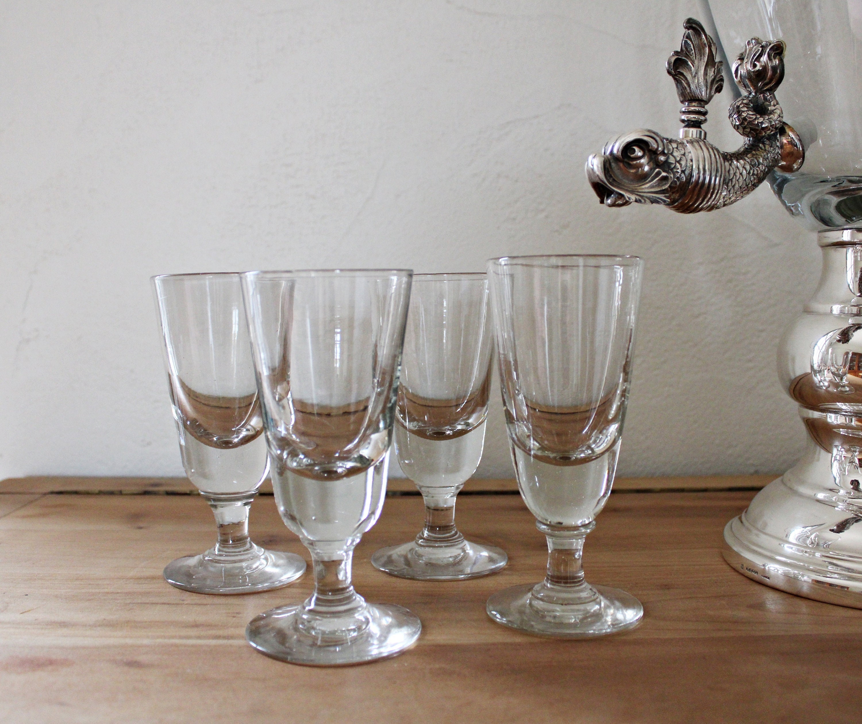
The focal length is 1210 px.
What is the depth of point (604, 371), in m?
0.463
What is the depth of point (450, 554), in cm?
54.8
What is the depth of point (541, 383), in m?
0.467
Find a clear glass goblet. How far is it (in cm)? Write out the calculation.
Location: (329, 446)
Edges: (326, 273), (333, 664)
Size in the image = sqrt((333 - 326)^2 + (664 - 273)^2) = 391 px
Actual size: about 14.4 cm
Depth = focal length * actual size / size in the image = 1210 * 14.4 / 391 = 44.6 cm
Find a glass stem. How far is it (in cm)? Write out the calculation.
Location: (333, 595)
Edges: (331, 543), (334, 642)
Size in the image = sqrt((334 - 331)^2 + (642 - 543)^2) = 99 px
Actual size: about 3.8 cm
Depth = focal length * actual size / size in the image = 1210 * 3.8 / 99 = 46.4 cm
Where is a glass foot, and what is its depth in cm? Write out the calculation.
Location: (346, 653)
Edges: (247, 639), (418, 634)
Size in the image = sqrt((418 - 247)^2 + (639 - 634)^2) = 171 px
Actual size: about 6.3 cm
Depth = focal length * actual size / size in the image = 1210 * 6.3 / 171 = 44.6 cm
